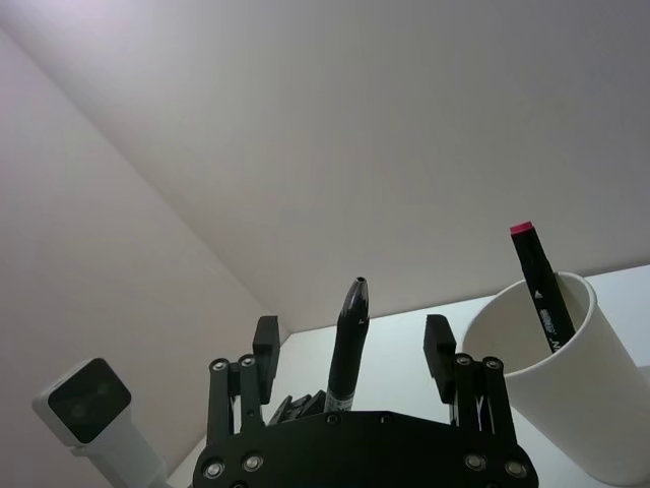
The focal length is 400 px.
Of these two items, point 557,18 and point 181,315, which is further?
point 181,315

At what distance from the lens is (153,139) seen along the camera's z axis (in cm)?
79.8

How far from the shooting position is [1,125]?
0.800 m

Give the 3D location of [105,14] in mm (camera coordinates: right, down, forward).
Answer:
(-350, -362, 623)

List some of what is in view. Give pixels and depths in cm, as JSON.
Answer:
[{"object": "pen", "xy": [347, 345], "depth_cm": 15.1}]

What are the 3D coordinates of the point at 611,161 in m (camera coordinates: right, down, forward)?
(0.241, -0.070, 0.334)

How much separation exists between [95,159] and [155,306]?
0.358 meters

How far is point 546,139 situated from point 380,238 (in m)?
0.272

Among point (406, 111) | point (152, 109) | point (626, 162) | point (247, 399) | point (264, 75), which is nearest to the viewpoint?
point (247, 399)

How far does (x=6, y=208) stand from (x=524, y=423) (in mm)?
930

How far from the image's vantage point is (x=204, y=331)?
0.929 metres

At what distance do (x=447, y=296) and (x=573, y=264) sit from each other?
0.188 meters

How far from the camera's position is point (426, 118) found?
412 mm

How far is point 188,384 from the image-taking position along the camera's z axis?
2.887ft

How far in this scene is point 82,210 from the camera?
84.7 cm

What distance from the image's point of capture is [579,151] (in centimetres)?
34.5

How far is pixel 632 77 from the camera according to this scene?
291 mm

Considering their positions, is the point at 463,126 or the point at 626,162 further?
the point at 463,126
